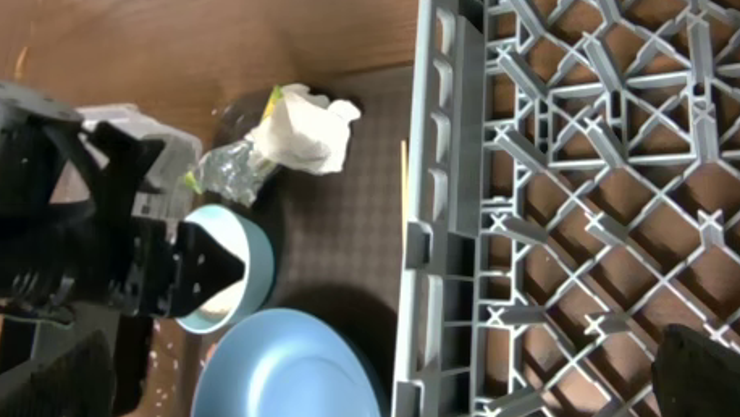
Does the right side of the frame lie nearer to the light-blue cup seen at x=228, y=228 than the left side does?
No.
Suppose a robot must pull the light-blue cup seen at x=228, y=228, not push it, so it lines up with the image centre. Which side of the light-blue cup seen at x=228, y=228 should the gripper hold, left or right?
Right.
